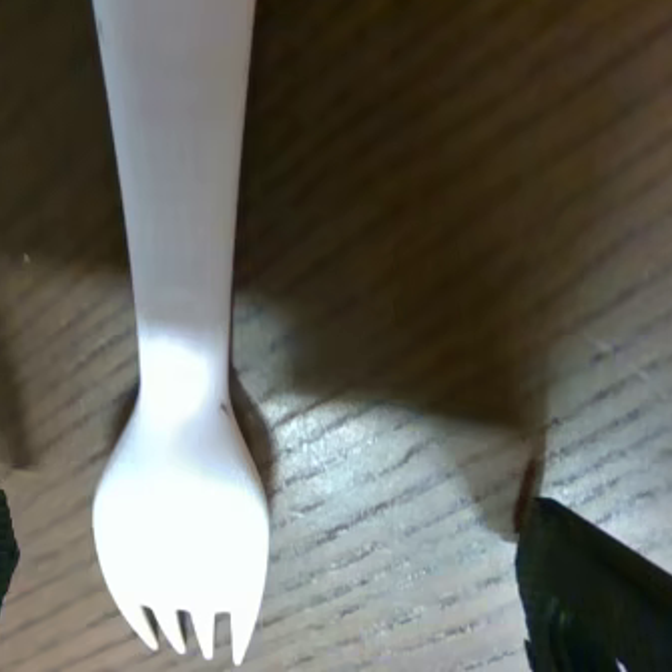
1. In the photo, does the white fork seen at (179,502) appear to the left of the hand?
yes
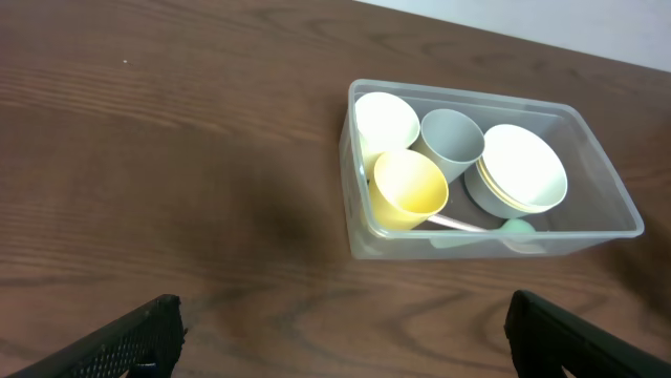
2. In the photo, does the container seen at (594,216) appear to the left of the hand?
no
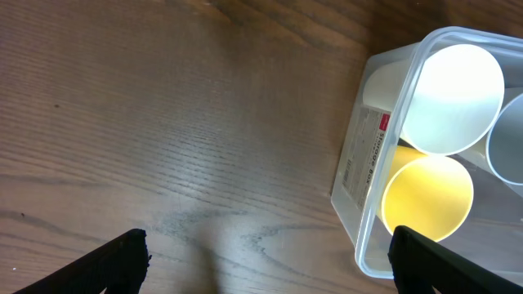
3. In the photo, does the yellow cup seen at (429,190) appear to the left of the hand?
no
